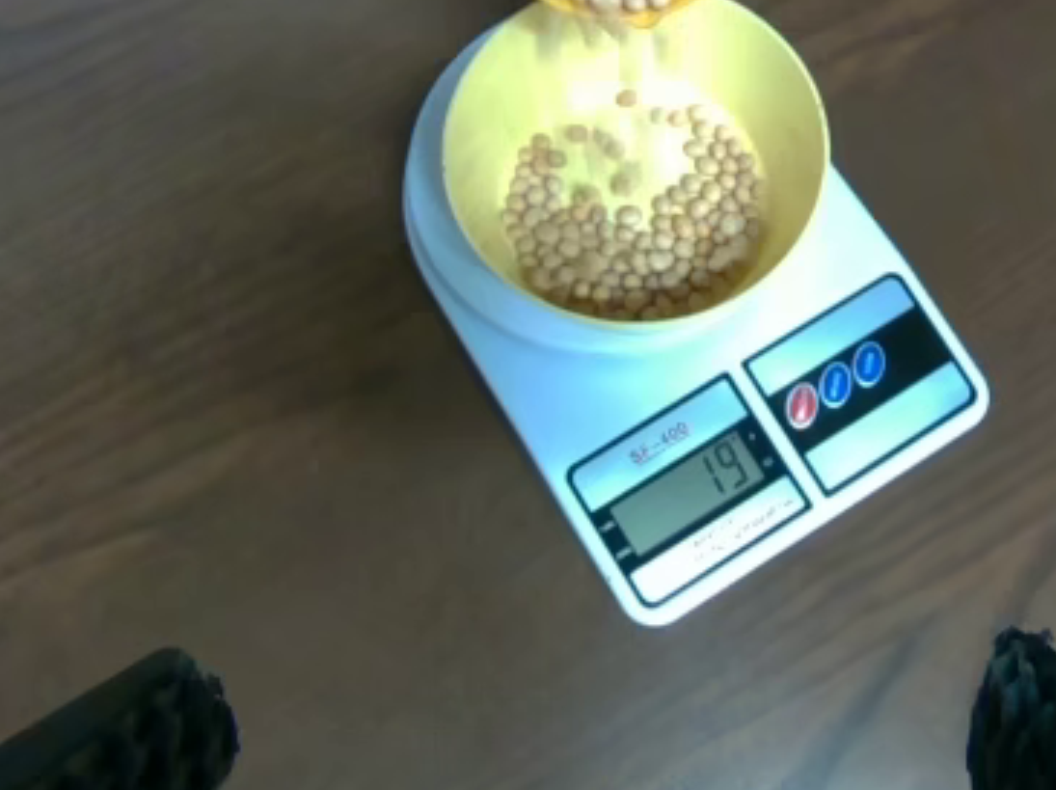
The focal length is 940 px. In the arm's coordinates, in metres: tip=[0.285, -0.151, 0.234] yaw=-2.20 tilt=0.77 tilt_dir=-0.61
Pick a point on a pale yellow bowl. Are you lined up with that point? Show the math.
Pale yellow bowl: pixel (548, 76)
Where the gripper would land if lowered straight down: (607, 689)
Offset right in the image ≈ -0.022 m
Offset up in the image ≈ 0.200 m
Image right, in the arm's axes = (cos(yaw), sin(yaw)) = (cos(-2.20), sin(-2.20)) = (-0.589, -0.808)
Image up, in the arm's axes = (-sin(yaw), cos(yaw)) = (0.808, -0.589)
Move = offset right × image right + offset up × image up = -0.022 × (-0.589, -0.808) + 0.200 × (0.808, -0.589) = (0.175, -0.100) m
Target = tip + move = (0.285, -0.151) + (0.175, -0.100) = (0.460, -0.251) m
Length of the move = √(0.175² + (-0.100)²) = 0.202 m
Lined up (within 0.02 m)? 0.202 ≥ 0.02, so no
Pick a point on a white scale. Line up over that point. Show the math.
White scale: pixel (716, 432)
Where the gripper would land if lowered straight down: (607, 689)
Offset right in the image ≈ 0.037 m
Offset up in the image ≈ 0.085 m
Image right, in the arm's axes = (cos(yaw), sin(yaw)) = (cos(-2.20), sin(-2.20)) = (-0.589, -0.808)
Image up, in the arm's axes = (-sin(yaw), cos(yaw)) = (0.808, -0.589)
Move = offset right × image right + offset up × image up = 0.037 × (-0.589, -0.808) + 0.085 × (0.808, -0.589) = (0.047, -0.080) m
Target = tip + move = (0.285, -0.151) + (0.047, -0.080) = (0.332, -0.231) m
Length of the move = √(0.047² + (-0.080)²) = 0.093 m
Lined up before moving (within 0.02 m)? 0.093 ≥ 0.02, so no
